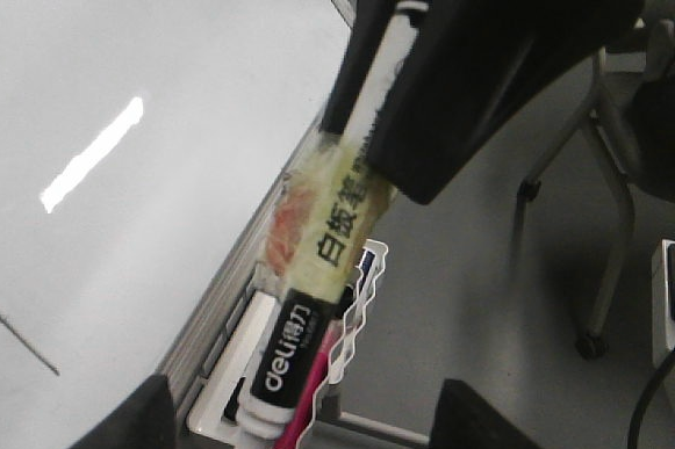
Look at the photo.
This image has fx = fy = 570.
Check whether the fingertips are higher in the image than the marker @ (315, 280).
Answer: no
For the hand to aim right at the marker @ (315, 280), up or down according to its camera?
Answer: up
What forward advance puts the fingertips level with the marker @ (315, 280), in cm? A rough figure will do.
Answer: 4 centimetres
